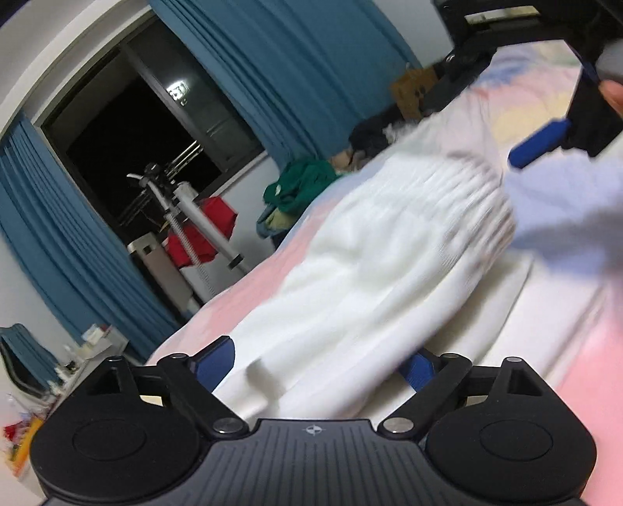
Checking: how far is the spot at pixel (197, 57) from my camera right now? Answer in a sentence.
Measured from the camera, the spot at pixel (197, 57) is 4.3 ft away.
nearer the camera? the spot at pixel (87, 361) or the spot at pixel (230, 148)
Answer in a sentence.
The nearer to the camera, of the spot at pixel (87, 361) and the spot at pixel (230, 148), is the spot at pixel (87, 361).
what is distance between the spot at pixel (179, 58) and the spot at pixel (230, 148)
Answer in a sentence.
The straight-line distance between the spot at pixel (179, 58) and the spot at pixel (230, 148) is 2.6 ft.
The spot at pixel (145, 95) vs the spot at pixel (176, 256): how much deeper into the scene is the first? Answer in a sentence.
Seen from the camera, the spot at pixel (145, 95) lies further off than the spot at pixel (176, 256) by about 0.7 ft.
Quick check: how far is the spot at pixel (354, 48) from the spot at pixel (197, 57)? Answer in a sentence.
The distance separating the spot at pixel (354, 48) and the spot at pixel (197, 57) is roughly 3.4 ft.
